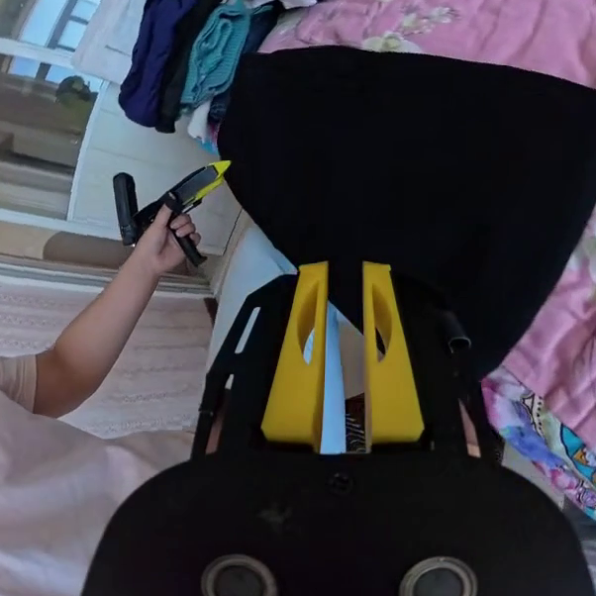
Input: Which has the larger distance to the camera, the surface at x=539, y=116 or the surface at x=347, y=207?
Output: The surface at x=347, y=207, it's more distant.
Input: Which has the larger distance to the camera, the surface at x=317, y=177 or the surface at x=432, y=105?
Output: The surface at x=317, y=177, it's more distant.
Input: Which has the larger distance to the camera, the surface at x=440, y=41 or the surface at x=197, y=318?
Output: The surface at x=197, y=318, it's more distant.
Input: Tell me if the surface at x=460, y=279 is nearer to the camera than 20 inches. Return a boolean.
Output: true
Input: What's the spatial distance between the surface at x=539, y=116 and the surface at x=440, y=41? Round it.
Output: That's roughly 7 inches.
